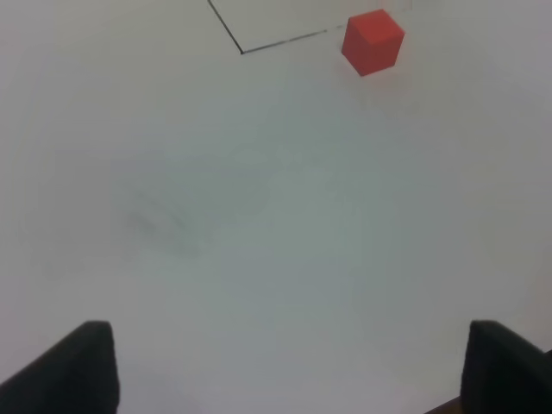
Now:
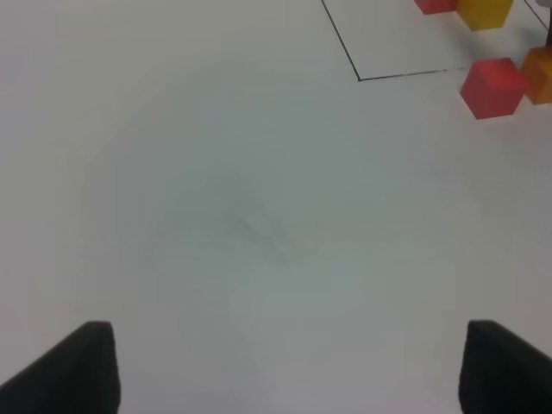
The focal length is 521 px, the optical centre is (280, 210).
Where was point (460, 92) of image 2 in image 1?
[341, 51]
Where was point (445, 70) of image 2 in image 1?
[325, 30]
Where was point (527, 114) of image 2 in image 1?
[406, 62]
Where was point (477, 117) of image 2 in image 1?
[361, 74]
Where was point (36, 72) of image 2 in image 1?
out of view
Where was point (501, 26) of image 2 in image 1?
out of view
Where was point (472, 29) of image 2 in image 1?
out of view
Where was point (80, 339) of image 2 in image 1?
on the gripper
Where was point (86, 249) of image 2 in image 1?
out of view
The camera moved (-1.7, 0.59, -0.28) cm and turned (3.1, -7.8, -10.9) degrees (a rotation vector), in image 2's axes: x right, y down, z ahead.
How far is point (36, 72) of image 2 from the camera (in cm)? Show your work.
Match in image 1: out of view, so can't triangulate
Depth ~ 45.6 cm
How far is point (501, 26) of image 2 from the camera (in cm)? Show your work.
Match in image 1: out of view, so can't triangulate
Depth ~ 55.8 cm
